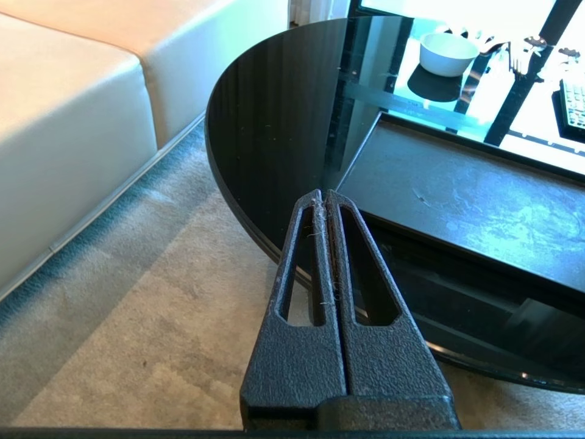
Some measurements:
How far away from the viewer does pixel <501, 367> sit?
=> about 15.3 in
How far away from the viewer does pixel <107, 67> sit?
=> about 32.1 in
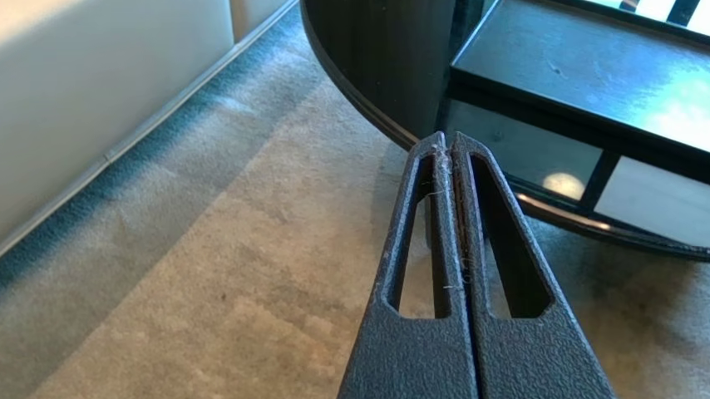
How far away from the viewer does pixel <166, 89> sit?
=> about 39.9 in
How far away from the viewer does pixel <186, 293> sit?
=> about 36.7 in
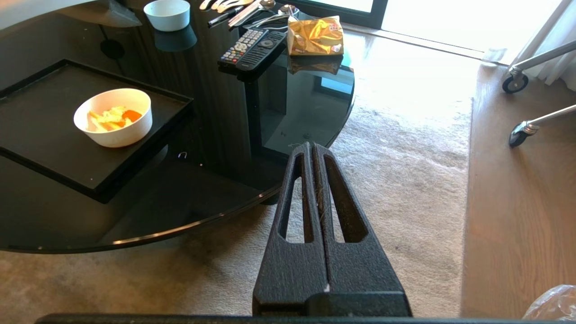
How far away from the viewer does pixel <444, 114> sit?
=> about 50.9 in
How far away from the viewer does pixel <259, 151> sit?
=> about 19.2 in
